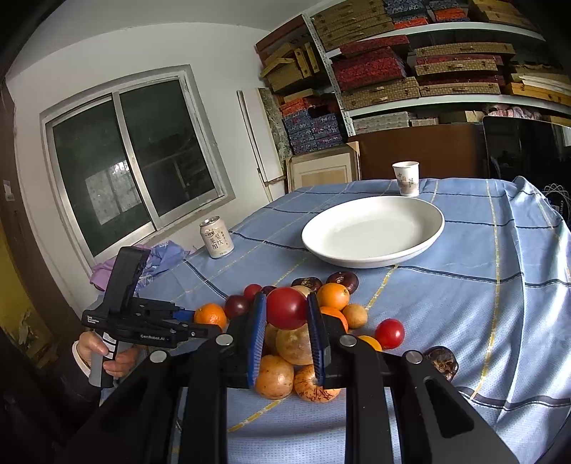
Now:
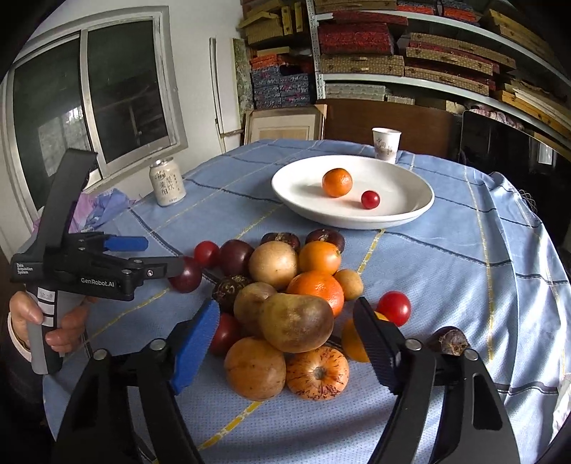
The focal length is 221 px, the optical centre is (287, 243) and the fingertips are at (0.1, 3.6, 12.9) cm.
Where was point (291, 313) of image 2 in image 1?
[292, 335]
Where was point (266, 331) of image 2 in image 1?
[278, 349]
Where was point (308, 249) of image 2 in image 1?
[322, 291]
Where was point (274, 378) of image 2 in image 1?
[282, 381]
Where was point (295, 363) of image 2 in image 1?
[300, 372]
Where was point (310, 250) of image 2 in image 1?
[323, 291]
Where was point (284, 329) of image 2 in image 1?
[287, 346]
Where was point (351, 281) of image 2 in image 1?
[355, 313]
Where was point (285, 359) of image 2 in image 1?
[294, 370]
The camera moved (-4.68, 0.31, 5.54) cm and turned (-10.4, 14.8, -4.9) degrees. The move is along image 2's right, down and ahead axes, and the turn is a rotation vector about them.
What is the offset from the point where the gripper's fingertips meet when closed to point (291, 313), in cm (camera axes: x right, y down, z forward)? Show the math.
Same point in image 1: (292, 335)
Lens distortion: small
Corrected for the turn = (292, 335) rotated by (10.4, -14.8, 4.9) degrees = (229, 290)
Parallax in x = 229 - 291 = -62 px
Pixels from centre = 229 - 287 = -58 px
Depth = (focal length * move right - pixels from centre * move ahead) / parallax = (221 * (-4.68) - (-58) * 5.54) / (-62) = (-1034.28 - (-321.32)) / (-62) = -712.96 / (-62) = 11.5 cm
Right of the camera = (x - centre x) * depth / focal length = (291 - 287) * 11.5 / 221 = 0.2 cm
Down from the camera = (y - centre y) * depth / focal length = (313 - 243) * 11.5 / 221 = 3.6 cm
From the fingertips = (right, down, depth) - fingertips = (0.2, 3.6, 11.5) - (0.1, 3.6, 12.9) = (0.1, 0.0, -1.4) cm
Is that point where the fingertips would close? yes
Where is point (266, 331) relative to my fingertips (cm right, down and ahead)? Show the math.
Same point in image 1: (278, 349)
Lens distortion: small
Corrected for the turn = (278, 349) rotated by (10.4, -14.8, 4.9) degrees = (214, 303)
Parallax in x = 214 - 266 = -52 px
Pixels from centre = 214 - 287 = -73 px
Depth = (focal length * move right - pixels from centre * move ahead) / parallax = (221 * (-4.68) - (-73) * 5.54) / (-52) = (-1034.28 - (-404.42)) / (-52) = -629.86 / (-52) = 12.1 cm
Right of the camera ~ -1.2 cm
Down from the camera ~ 5.1 cm
From the fingertips = (right, down, depth) - fingertips = (-1.2, 5.1, 12.1) - (0.1, 3.6, 12.9) = (-1.3, 1.5, -0.8) cm
Is that point where the fingertips would close? maybe
